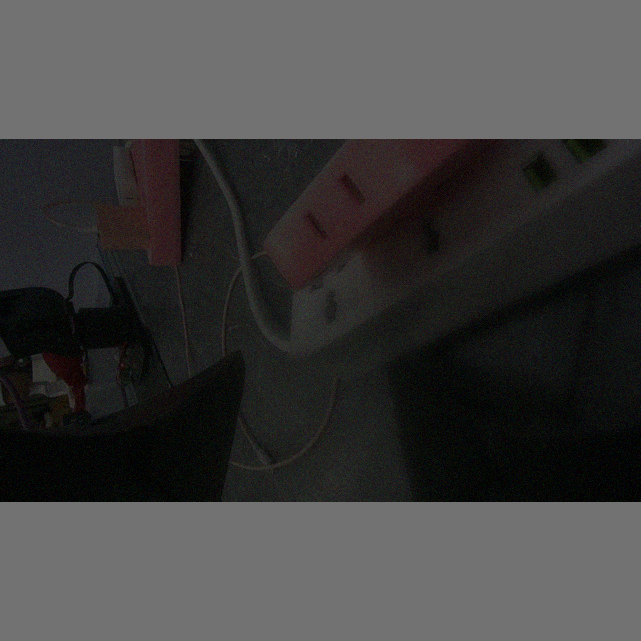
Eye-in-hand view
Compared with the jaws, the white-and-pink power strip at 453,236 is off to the right.
